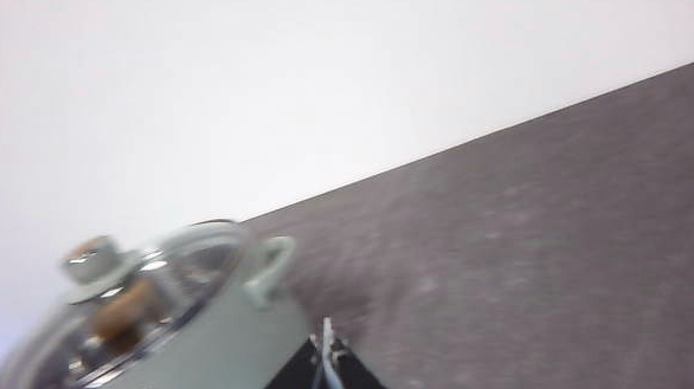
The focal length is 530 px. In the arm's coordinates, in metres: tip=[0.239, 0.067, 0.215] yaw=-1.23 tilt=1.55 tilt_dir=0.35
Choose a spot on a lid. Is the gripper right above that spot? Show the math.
Lid: pixel (129, 300)
Going straight down, the gripper lands: below the picture
Gap right in the picture: about -0.217 m
Gap up in the picture: about 0.305 m
Picture right, in the arm's axes = (cos(yaw), sin(yaw)) = (cos(-1.23), sin(-1.23)) = (0.334, -0.942)
Picture up, in the arm's axes = (-sin(yaw), cos(yaw)) = (0.942, 0.334)
Move = gap right * picture right + gap up * picture up = -0.217 * (0.334, -0.942) + 0.305 * (0.942, 0.334) = (0.215, 0.306) m
New position = tip + move = (0.239, 0.067) + (0.215, 0.306) = (0.454, 0.373) m
Distance to move = sqrt(0.215^2 + 0.306^2) = 0.374 m
Lined up (within 0.02 m)? 0.374 >= 0.02, so no
